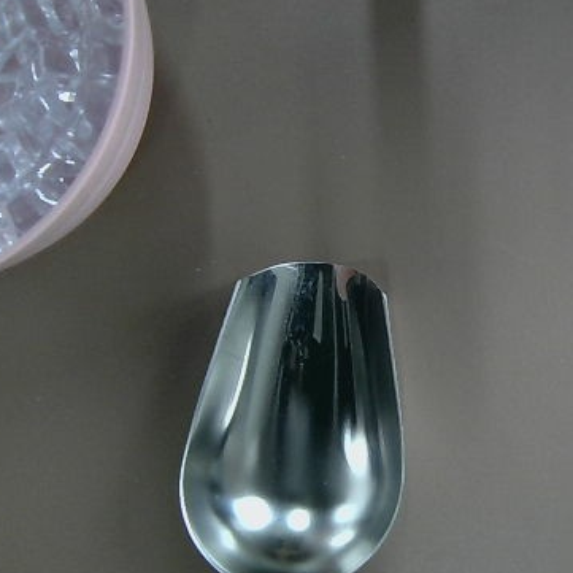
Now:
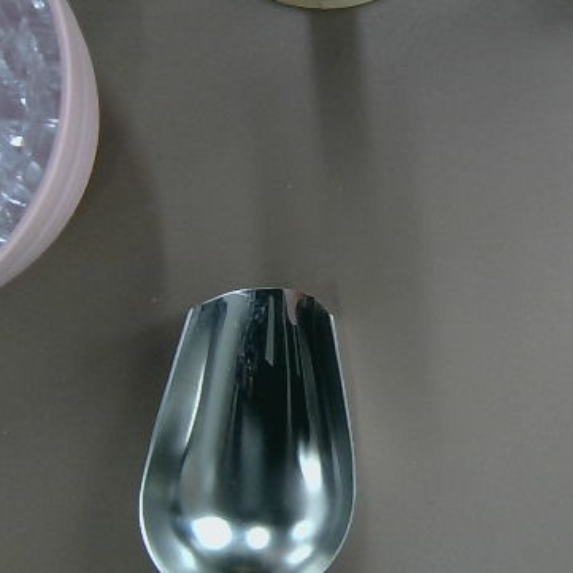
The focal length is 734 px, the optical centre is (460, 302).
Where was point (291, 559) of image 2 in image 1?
[332, 543]
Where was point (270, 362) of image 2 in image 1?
[318, 339]
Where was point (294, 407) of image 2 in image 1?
[341, 387]
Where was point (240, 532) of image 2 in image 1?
[280, 513]
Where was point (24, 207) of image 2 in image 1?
[77, 166]
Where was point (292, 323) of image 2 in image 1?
[342, 299]
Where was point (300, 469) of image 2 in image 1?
[345, 450]
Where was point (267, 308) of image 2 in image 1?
[315, 283]
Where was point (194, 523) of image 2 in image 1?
[234, 502]
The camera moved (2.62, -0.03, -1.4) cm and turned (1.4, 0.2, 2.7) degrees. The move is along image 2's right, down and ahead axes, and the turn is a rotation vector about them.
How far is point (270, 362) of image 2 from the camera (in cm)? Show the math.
In image 1: (318, 339)
Lens distortion: small
Corrected for the turn = (318, 339) rotated by (-1.4, -0.2, -2.7) degrees = (317, 364)
Shift in x = 317 - 270 = 47 px
Pixels from centre = 317 - 460 = -143 px
Depth = (focal length × move right - pixels from centre × move ahead) / shift = (734 × 2.62 - (-143) × (-1.4)) / 47 = (1923.08 - 200.2) / 47 = 1722.88 / 47 = 36.7 cm
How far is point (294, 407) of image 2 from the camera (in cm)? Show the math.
In image 1: (341, 387)
Lens distortion: small
Corrected for the turn = (341, 387) rotated by (-1.4, -0.2, -2.7) degrees = (343, 411)
Shift in x = 343 - 294 = 49 px
Pixels from centre = 343 - 460 = -117 px
Depth = (focal length × move right - pixels from centre × move ahead) / shift = (734 × 2.62 - (-117) × (-1.4)) / 49 = (1923.08 - 163.8) / 49 = 1759.28 / 49 = 35.9 cm
